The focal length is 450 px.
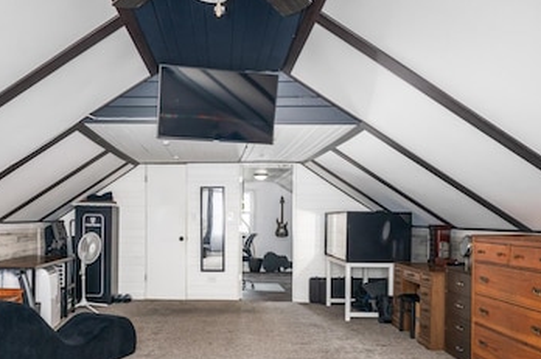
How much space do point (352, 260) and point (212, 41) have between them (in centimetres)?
389

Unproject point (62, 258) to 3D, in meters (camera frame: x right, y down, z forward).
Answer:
(-3.06, 1.16, 6.17)

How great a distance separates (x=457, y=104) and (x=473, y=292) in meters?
2.01

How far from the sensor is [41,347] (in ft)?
10.8

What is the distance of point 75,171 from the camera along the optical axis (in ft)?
18.7

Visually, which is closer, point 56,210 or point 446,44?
point 446,44

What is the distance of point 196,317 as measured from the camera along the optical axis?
6144 mm

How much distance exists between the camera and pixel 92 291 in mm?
6853

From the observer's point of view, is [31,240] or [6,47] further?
[31,240]

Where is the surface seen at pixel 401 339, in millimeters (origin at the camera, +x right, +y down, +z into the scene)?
(1518, 1909, 5445)

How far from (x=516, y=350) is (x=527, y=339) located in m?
0.17

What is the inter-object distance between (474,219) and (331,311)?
8.38 ft

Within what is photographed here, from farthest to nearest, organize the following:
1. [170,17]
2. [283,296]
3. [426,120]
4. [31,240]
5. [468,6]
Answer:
[283,296] > [31,240] > [426,120] > [170,17] > [468,6]

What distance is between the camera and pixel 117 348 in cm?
409

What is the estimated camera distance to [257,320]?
19.9ft

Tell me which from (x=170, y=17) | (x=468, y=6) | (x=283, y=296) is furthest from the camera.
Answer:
(x=283, y=296)

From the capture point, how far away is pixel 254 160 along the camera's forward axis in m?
7.68

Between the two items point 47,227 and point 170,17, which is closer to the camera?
point 170,17

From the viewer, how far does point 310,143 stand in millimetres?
5929

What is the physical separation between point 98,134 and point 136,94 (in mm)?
844

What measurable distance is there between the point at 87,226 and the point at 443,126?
5277mm

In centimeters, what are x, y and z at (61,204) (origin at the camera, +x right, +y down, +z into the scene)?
(-332, 39, 674)

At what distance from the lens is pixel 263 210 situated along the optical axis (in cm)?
1252
